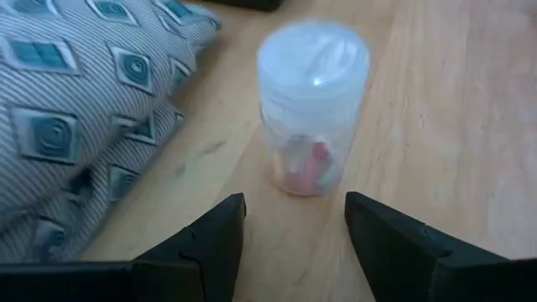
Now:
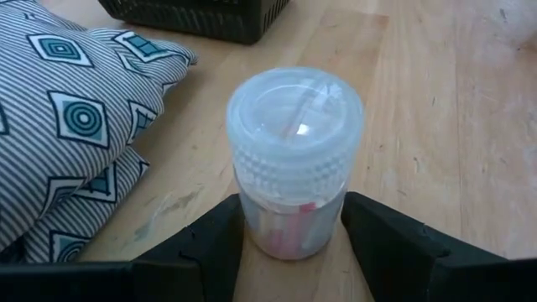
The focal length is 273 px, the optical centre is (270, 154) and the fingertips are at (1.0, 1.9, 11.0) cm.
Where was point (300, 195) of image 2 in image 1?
[315, 131]
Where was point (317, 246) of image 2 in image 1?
[327, 186]
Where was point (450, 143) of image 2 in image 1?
[455, 103]
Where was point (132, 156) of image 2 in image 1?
[168, 107]
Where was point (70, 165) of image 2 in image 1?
[126, 106]
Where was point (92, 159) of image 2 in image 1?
[142, 103]
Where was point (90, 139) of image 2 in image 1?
[140, 86]
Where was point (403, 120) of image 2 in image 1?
[412, 81]
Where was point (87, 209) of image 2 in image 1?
[135, 149]
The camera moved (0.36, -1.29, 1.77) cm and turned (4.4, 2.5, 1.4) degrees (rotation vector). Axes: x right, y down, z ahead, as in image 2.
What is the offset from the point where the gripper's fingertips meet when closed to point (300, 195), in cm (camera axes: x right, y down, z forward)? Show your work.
Same point in image 1: (315, 131)
Lens distortion: small
Without the rotation = (315, 131) rotated by (-4.4, -2.5, -1.4) degrees = (302, 151)
Disparity in y = 151 - 195 = -44 px
Pixels from centre = 151 - 154 = -3 px
Depth = (focal length * move down - pixels from centre * move ahead) / disparity = (273 * (-1.29) - (-3) * 1.77) / (-44) = (-352.17 - (-5.31)) / (-44) = -346.86 / (-44) = 7.9 cm
Right of the camera = (x - centre x) * depth / focal length = (300 - 270) * 7.9 / 273 = 0.9 cm
Down from the camera = (y - centre y) * depth / focal length = (195 - 154) * 7.9 / 273 = 1.2 cm
Offset = (right, down, depth) - fingertips = (0.9, 1.2, 7.9) - (1.0, 1.9, 11.0) = (-0.1, -0.7, -3.1) cm
Would the fingertips close on that exact spot? maybe
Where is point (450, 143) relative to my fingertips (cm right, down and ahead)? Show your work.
Same point in image 1: (455, 103)
Lens distortion: small
Without the rotation = (455, 103) rotated by (-4.4, -2.5, -1.4) degrees = (435, 121)
Disparity in y = 121 - 143 = -22 px
Pixels from centre = 121 - 154 = -33 px
Depth = (focal length * move down - pixels from centre * move ahead) / disparity = (273 * (-1.29) - (-33) * 1.77) / (-22) = (-352.17 - (-58.41)) / (-22) = -293.76 / (-22) = 13.4 cm
Right of the camera = (x - centre x) * depth / focal length = (450 - 270) * 13.4 / 273 = 8.8 cm
Down from the camera = (y - centre y) * depth / focal length = (143 - 154) * 13.4 / 273 = -0.5 cm
Offset = (right, down, depth) - fingertips = (8.8, -0.5, 13.4) - (1.0, 1.9, 11.0) = (7.8, -2.4, 2.4) cm
Would the fingertips close on that exact spot? no
